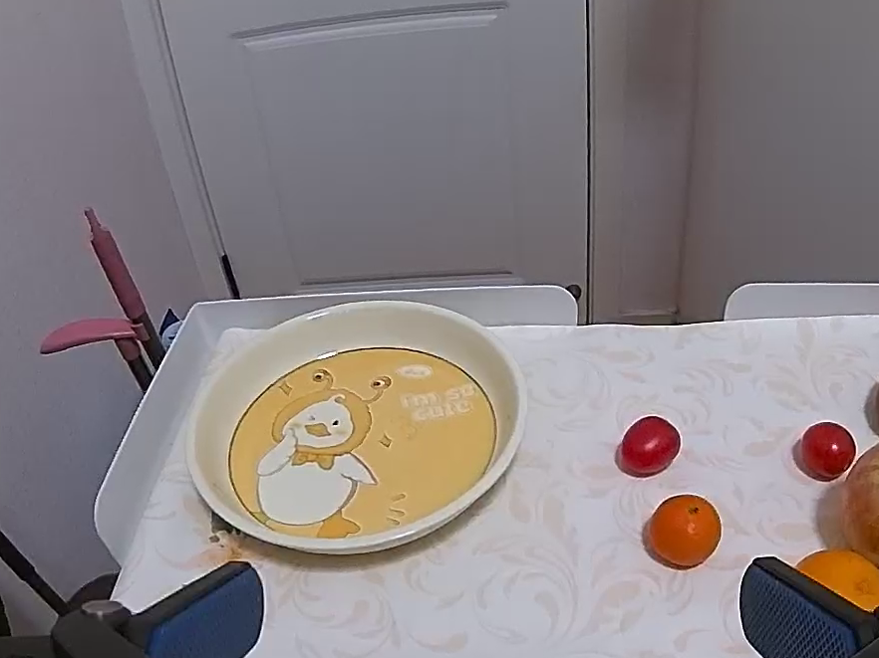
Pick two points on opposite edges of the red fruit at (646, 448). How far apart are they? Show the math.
Physical size: about 3.7 cm
Opposite edges: (624, 471), (670, 424)
Size in pixels = sqrt((670 - 624)^2 + (471 - 424)^2) = 66 px
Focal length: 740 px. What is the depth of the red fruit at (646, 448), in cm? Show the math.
Distance = focal length * physical size / size in pixels = 740 * 3.7 / 66 = 41.5 cm
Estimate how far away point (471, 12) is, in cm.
114.8
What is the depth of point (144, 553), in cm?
37.5
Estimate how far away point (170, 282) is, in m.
1.37
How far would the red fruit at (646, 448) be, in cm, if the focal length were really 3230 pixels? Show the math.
Distance = focal length * physical size / size in pixels = 3230 * 3.7 / 66 = 181.1 cm
